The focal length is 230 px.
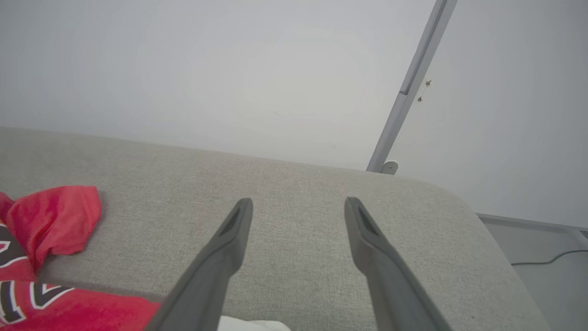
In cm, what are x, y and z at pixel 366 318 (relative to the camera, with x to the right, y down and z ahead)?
(7.2, 14.9, 21.9)

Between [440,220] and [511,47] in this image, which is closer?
[440,220]

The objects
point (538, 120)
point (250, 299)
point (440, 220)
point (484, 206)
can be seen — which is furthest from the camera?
point (484, 206)

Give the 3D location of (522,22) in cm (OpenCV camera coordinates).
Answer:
(44.9, -28.0, 41.3)

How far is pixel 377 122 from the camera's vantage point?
1.739 ft

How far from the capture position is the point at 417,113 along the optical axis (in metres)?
0.55

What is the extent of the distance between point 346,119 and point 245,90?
0.774ft

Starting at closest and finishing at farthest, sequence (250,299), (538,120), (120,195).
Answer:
(250,299), (120,195), (538,120)

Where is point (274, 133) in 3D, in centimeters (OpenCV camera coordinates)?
(-4.7, -7.8, 55.0)

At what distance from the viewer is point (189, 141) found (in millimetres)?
567

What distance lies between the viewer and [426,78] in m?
0.50

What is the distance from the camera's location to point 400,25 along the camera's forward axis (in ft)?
1.32

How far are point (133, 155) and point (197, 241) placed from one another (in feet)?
0.69

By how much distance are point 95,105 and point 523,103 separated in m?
1.01

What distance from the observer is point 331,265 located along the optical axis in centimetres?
25.4

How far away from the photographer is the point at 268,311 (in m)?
0.21

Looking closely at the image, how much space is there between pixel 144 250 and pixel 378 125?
1.652 feet

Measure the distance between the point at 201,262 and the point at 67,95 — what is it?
665 mm

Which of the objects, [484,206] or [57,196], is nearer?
[57,196]

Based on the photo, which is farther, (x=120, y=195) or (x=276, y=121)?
(x=276, y=121)

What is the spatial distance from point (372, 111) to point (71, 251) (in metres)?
0.54

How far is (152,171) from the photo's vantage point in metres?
0.33

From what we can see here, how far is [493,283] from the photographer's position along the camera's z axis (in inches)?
10.89
